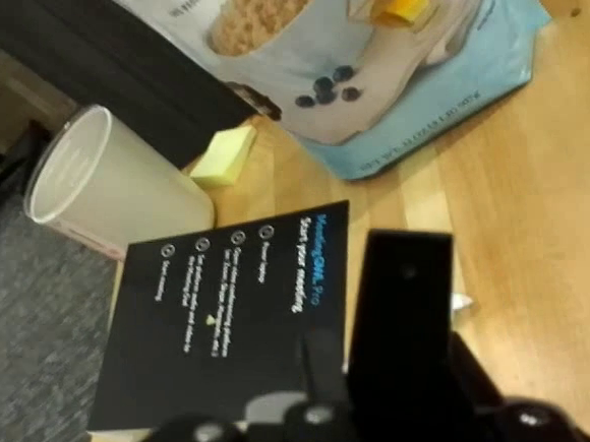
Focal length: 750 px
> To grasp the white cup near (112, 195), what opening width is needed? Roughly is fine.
The white cup near (112, 195): about 9 cm.
